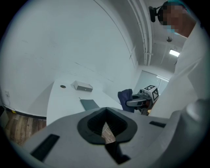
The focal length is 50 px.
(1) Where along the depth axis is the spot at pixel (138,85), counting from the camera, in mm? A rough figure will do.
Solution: The depth is 2300 millimeters.
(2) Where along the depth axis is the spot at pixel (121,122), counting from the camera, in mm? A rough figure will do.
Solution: The depth is 60 millimeters.
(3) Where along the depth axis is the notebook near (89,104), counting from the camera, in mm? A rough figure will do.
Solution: The depth is 408 millimeters.
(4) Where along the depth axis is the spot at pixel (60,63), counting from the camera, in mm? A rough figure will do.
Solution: The depth is 438 millimeters.
